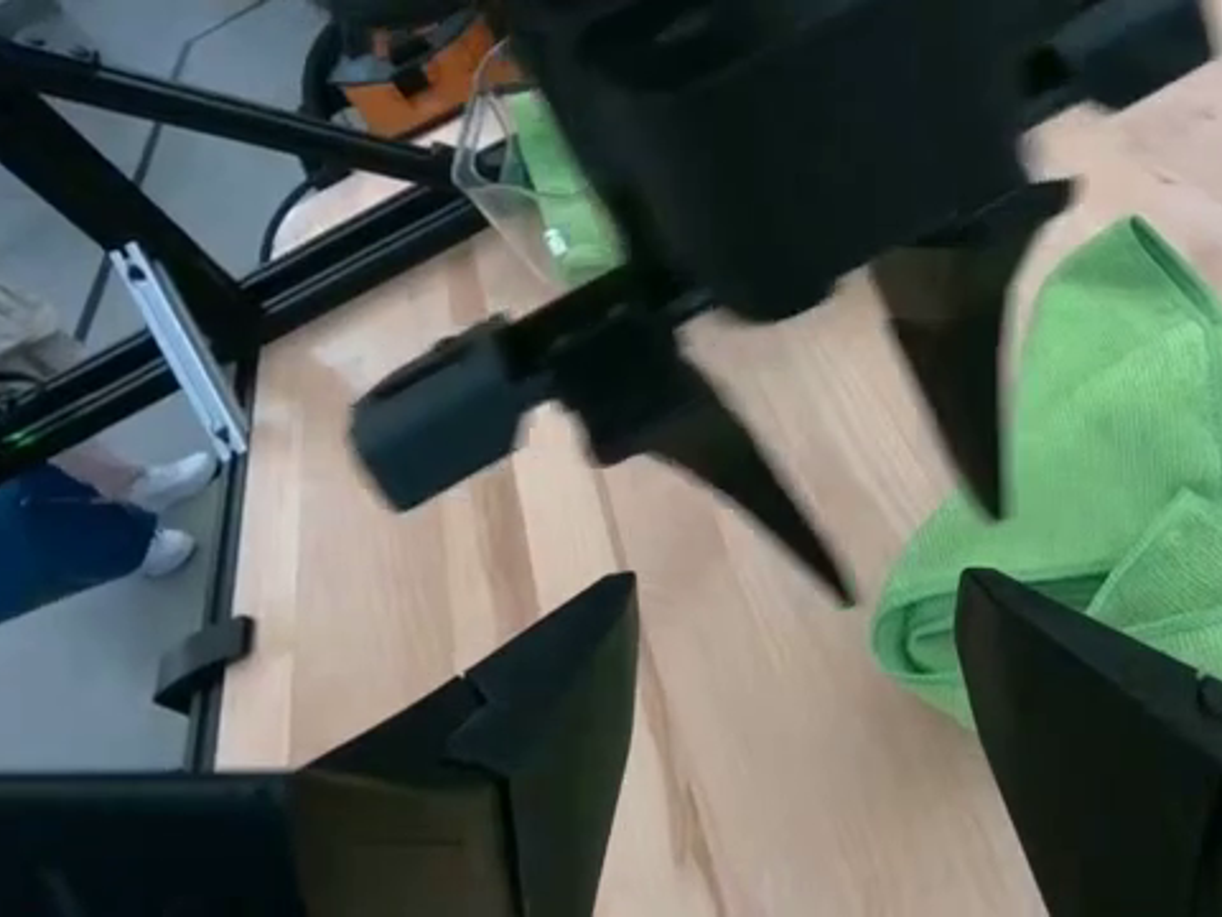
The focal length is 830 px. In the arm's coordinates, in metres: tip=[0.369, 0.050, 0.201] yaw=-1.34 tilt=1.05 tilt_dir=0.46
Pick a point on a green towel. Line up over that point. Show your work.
Green towel: at (1207, 523)
Spot straight below the gripper: (988, 888)
Gap right in the picture ≈ 0.095 m
Gap up in the picture ≈ 0.101 m
Picture right, in the arm's axes = (cos(yaw), sin(yaw)) = (cos(-1.34), sin(-1.34)) = (0.229, -0.973)
Picture up, in the arm's axes = (-sin(yaw), cos(yaw)) = (0.973, 0.229)
Move = gap right × picture right + gap up × picture up = 0.095 × (0.229, -0.973) + 0.101 × (0.973, 0.229) = (0.120, -0.069) m
New position = tip + move = (0.369, 0.050) + (0.120, -0.069) = (0.489, -0.019) m
Length of the move = √(0.120² + (-0.069)²) = 0.138 m
Lined up before moving (within 0.02 m)? 0.138 ≥ 0.02, so no
